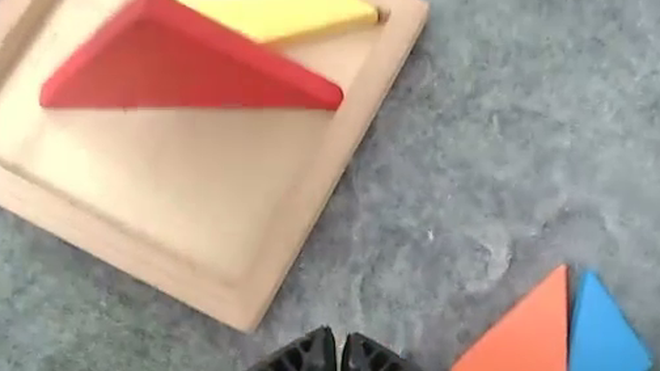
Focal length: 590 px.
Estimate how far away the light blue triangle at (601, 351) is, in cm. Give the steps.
Actual size ≈ 2.4 cm
Endpoints: (570, 346), (652, 360)
Size in the image = √((652 − 570)² + (360 − 346)²) = 83 px
Depth = focal length × actual size / size in the image = 590 × 2.4 / 83 = 17.1 cm
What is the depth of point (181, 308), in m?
0.182
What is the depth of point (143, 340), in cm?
18.0
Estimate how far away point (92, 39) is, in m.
0.160
